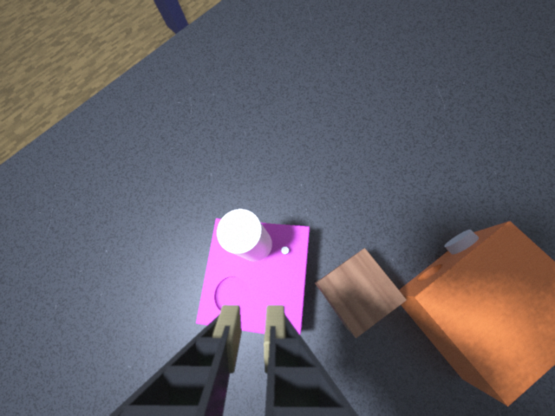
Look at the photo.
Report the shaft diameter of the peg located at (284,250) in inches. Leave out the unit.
0.2
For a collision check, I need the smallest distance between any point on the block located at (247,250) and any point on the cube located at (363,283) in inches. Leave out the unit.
0.3
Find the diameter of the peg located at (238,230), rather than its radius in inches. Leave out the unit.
1.1
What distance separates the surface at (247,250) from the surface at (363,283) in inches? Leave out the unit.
3.5
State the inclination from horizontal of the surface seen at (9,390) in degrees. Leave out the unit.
0
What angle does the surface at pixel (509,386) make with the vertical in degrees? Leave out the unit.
90
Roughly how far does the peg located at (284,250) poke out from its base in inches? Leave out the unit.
0.3
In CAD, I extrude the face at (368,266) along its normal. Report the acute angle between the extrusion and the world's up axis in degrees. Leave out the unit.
0
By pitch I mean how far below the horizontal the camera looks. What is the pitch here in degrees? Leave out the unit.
72
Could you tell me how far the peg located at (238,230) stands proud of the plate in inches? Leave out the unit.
2.1
